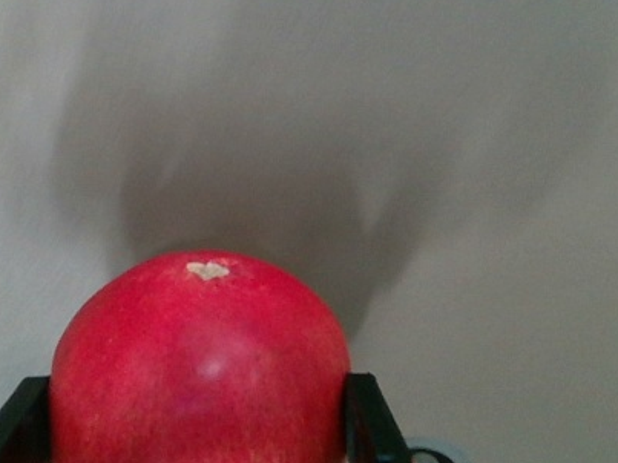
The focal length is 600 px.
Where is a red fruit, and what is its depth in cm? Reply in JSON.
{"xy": [198, 373], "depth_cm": 11.7}
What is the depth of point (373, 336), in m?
0.20
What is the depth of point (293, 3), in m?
0.16
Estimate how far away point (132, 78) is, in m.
0.17
